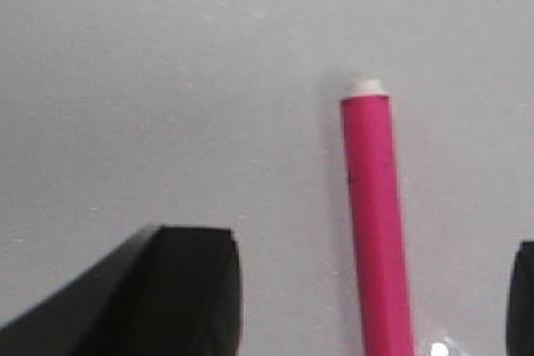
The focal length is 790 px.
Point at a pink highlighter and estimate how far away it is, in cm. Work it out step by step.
Pixel: (368, 107)
Opposite edges: (358, 289), (407, 284)
Apparent size = √((407 - 358)² + (289 - 284)²) = 49 px
Real size ≈ 1.5 cm
Distance from the camera = focal length × real size / apparent size = 790 × 1.5 / 49 = 24.2 cm
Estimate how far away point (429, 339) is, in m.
0.250
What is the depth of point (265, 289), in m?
0.250
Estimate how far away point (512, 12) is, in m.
0.262
